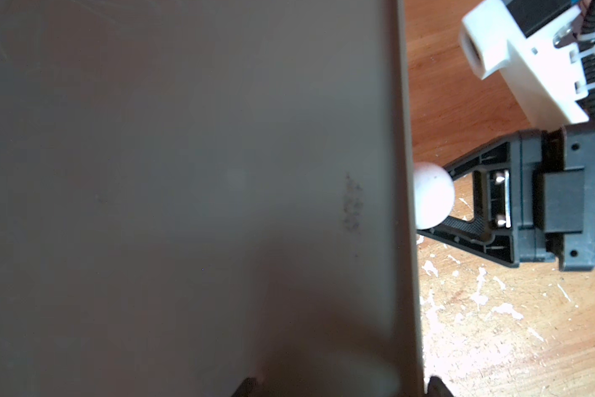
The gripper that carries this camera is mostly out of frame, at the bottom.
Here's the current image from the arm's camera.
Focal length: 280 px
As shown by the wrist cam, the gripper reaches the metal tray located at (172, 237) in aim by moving up.
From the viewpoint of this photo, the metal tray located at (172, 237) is 10.4 centimeters away.
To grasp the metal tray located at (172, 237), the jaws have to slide left.
